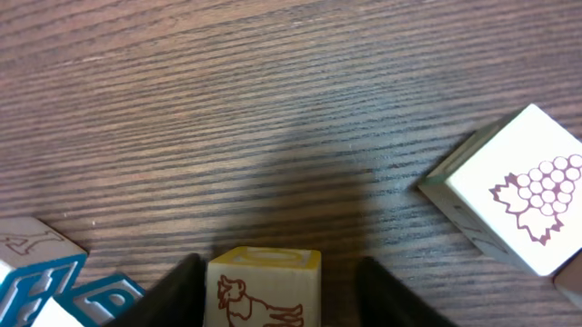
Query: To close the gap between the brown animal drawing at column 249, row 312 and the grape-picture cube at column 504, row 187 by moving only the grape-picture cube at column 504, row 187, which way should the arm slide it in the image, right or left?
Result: Left
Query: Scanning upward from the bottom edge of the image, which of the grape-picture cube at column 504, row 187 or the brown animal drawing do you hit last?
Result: The grape-picture cube
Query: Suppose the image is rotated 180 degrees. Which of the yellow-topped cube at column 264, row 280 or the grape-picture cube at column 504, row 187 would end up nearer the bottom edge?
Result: The grape-picture cube
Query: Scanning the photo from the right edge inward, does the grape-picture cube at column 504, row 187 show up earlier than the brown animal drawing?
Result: Yes
